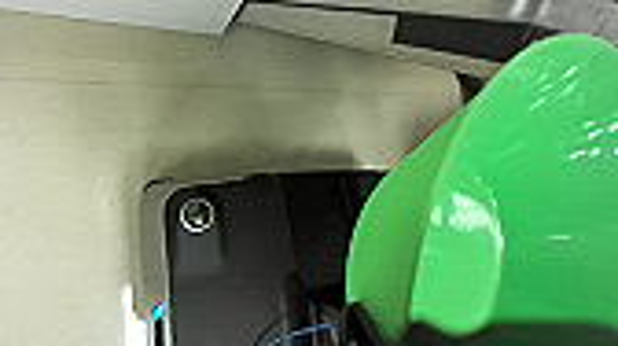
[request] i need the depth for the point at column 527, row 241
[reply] 186 mm, roughly.
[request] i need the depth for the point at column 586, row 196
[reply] 169 mm, roughly.
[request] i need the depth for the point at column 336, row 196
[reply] 760 mm, roughly.
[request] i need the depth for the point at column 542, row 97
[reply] 154 mm, roughly.
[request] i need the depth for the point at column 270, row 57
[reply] 1009 mm, roughly.
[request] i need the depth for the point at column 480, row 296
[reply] 185 mm, roughly.
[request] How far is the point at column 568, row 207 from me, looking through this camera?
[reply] 174 mm from the camera.
